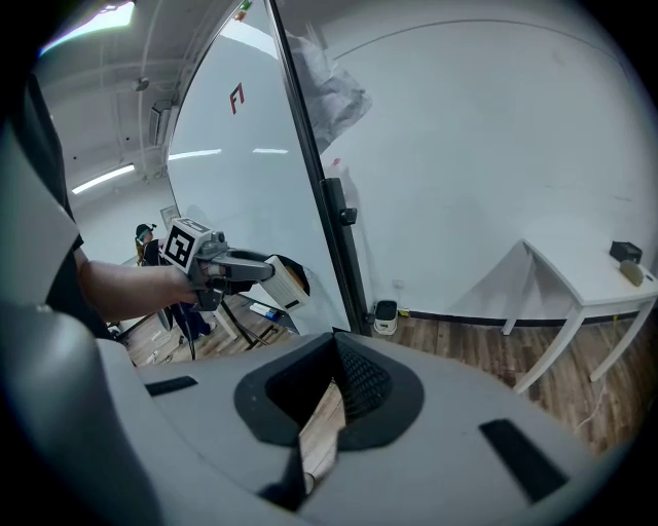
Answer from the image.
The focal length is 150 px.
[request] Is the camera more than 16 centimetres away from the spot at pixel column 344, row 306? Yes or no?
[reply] yes
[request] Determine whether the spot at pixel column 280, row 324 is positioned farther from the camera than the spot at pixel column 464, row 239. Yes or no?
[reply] no
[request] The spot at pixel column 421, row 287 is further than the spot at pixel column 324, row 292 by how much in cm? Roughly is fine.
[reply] 78
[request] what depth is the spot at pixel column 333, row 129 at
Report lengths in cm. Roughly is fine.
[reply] 20
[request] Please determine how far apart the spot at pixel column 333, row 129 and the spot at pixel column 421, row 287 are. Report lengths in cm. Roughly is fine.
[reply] 122
